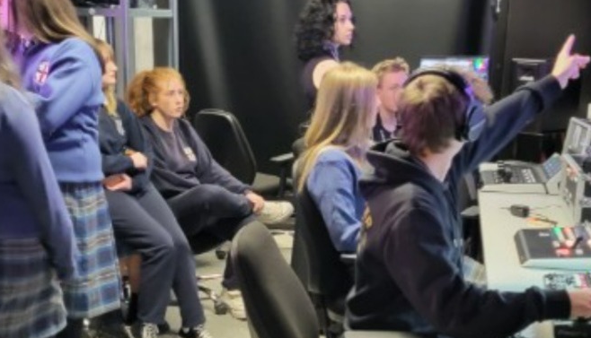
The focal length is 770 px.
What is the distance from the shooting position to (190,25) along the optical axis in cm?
555

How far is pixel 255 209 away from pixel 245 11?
2269mm

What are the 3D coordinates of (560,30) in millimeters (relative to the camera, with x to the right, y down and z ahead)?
(1501, -787, 4422)

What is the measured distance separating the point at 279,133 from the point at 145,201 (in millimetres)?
2394

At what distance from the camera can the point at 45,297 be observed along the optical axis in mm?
2256

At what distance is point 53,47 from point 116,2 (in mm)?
1602

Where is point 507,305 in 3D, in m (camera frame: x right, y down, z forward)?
(0.43, 0.28, 1.59)

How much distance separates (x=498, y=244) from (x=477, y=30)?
314 centimetres

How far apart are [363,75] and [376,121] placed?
706 millimetres

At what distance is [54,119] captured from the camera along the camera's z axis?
2.33 meters

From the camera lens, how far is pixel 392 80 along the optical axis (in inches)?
141

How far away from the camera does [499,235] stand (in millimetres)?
2603

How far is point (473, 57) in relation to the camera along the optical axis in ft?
15.4

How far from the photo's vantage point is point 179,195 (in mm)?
3529

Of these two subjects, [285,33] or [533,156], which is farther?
[285,33]

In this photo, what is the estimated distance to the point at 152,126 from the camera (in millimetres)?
3518

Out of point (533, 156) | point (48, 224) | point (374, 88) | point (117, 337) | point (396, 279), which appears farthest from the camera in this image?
point (533, 156)

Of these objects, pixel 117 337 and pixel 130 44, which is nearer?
pixel 117 337

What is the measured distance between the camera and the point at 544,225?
9.00ft

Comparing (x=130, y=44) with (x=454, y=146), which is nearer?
(x=454, y=146)

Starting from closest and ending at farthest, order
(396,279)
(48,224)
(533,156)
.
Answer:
(396,279)
(48,224)
(533,156)

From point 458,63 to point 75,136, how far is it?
2.82 metres

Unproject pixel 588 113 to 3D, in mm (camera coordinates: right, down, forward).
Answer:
(1660, -315, 4417)
